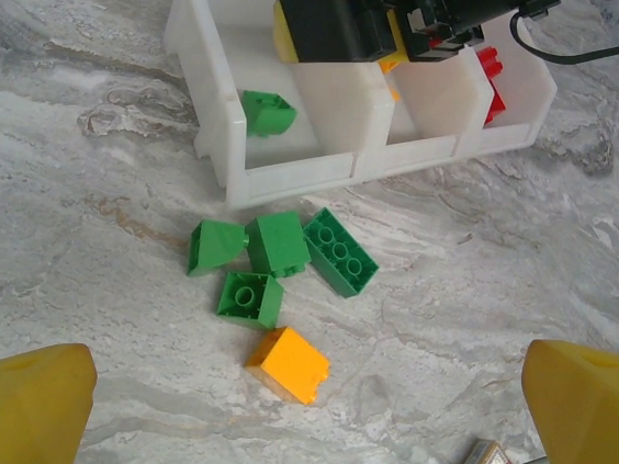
**Question:** teleop here, will the orange brick at 287,363 fit between the pads at 9.1 cm open? Write 1 for yes and 0 for no.
**Answer:** 1

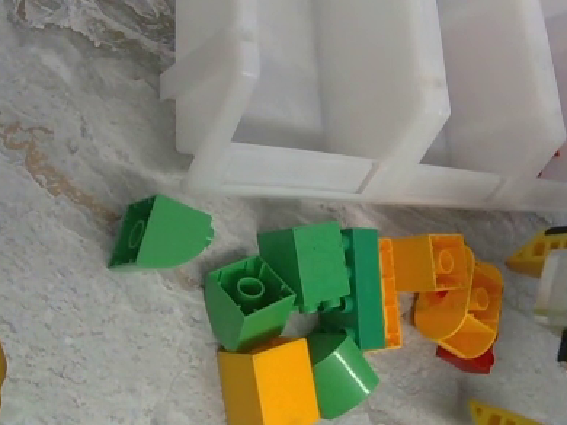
**Question:** teleop here, will the green brick at 160,232 fit between the pads at 7 cm open? Write 1 for yes and 0 for no.
**Answer:** 1

